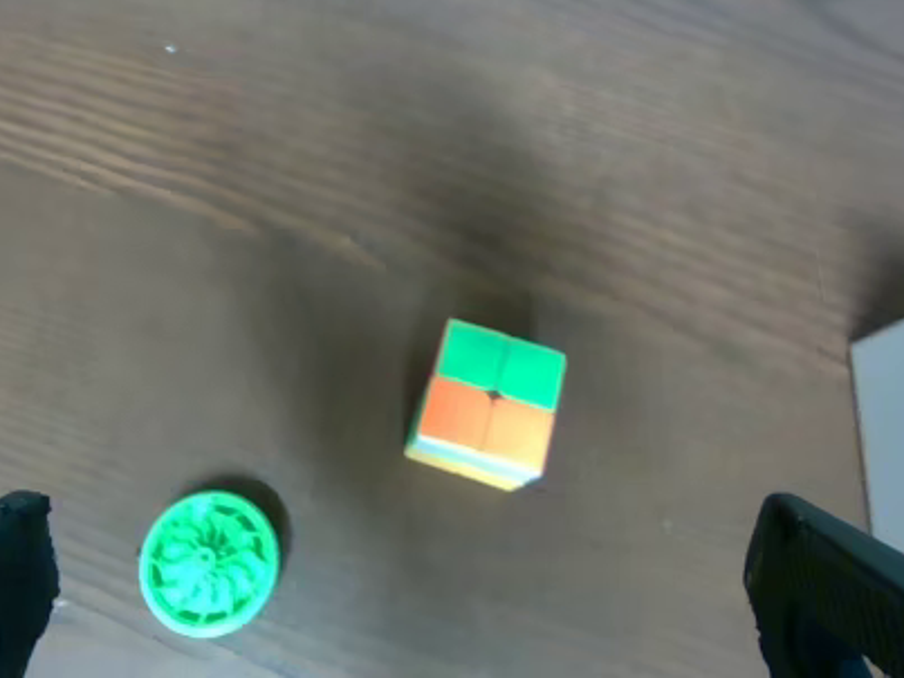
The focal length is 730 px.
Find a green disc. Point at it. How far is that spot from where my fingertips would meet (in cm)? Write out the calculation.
Where the fingertips would meet: pixel (384, 532), depth: about 9.5 cm
Green disc: pixel (209, 564), depth: about 27.3 cm
Ahead = object depth - fingertip depth = 27.3 - 9.5 = 17.8 cm
Right of the fingertips: about -6.8 cm
Down from the fingertips: about 7.5 cm
Straight-line distance = sqrt(ahead^2 + right^2 + down^2) = sqrt(17.8^2 + (-6.8)^2 + 7.5^2) = 20.5 cm
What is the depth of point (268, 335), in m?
0.334
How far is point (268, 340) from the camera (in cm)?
33.3
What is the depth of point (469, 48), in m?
0.406
